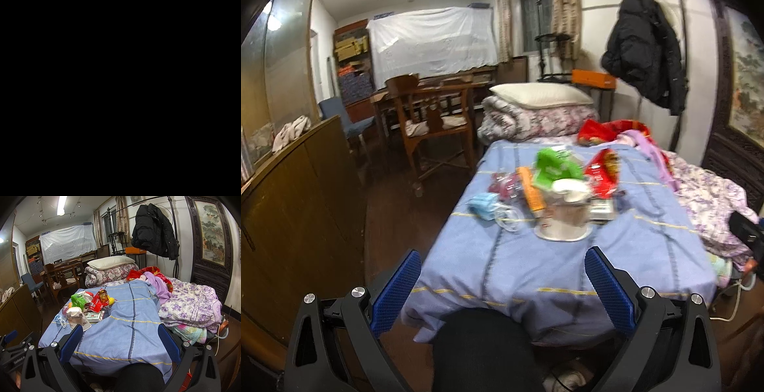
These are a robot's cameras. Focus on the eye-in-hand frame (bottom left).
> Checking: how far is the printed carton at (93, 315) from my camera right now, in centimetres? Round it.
34 centimetres.
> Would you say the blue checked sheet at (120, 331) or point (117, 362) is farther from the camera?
The blue checked sheet at (120, 331).
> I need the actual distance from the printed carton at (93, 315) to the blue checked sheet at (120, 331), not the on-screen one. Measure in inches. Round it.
5 inches.
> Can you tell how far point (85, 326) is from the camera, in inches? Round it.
12 inches.
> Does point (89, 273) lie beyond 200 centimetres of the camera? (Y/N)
N.
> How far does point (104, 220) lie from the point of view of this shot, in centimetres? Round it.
221 centimetres.
